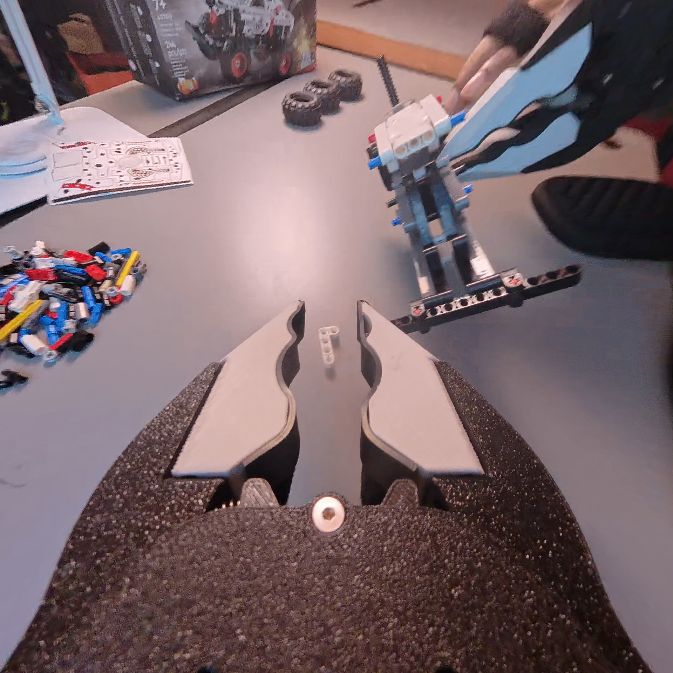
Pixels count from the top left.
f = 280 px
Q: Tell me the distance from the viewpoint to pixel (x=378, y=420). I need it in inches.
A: about 3 inches
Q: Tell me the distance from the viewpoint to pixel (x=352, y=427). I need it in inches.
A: about 7 inches
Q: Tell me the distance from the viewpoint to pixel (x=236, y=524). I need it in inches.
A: about 2 inches
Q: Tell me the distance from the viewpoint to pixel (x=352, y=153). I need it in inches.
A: about 15 inches
